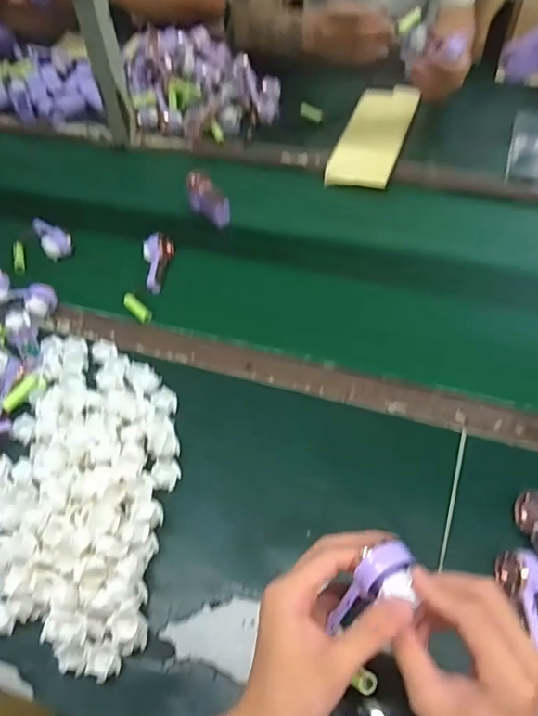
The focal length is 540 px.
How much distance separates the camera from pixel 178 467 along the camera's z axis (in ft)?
1.905

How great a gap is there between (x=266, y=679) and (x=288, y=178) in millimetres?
793

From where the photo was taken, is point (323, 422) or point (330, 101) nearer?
point (323, 422)

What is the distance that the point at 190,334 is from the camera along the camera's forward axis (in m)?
0.738

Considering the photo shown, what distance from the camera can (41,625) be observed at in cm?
47.6

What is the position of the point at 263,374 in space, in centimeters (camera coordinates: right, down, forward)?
(-0.7, 2.2, 66.7)

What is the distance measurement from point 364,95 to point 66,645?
1.026m

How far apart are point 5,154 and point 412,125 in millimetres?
706

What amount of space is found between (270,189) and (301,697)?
0.772 meters

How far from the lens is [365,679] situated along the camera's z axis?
367 mm

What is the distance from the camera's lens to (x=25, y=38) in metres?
1.229

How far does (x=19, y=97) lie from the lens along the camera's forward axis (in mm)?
1079

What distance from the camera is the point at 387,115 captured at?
1.013 meters

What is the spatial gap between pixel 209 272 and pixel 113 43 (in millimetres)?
402

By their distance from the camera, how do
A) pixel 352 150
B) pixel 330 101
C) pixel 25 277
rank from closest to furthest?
1. pixel 25 277
2. pixel 352 150
3. pixel 330 101

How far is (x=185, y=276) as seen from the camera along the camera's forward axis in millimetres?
799

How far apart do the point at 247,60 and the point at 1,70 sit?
1.666 ft

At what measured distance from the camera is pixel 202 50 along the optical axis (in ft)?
3.403

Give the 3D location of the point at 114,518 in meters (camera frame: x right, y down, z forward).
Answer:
(-0.150, 0.157, 0.502)

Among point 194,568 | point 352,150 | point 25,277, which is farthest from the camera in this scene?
point 352,150

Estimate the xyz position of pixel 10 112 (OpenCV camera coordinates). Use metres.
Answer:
(-0.500, -0.468, 1.081)

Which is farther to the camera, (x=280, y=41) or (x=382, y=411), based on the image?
(x=280, y=41)
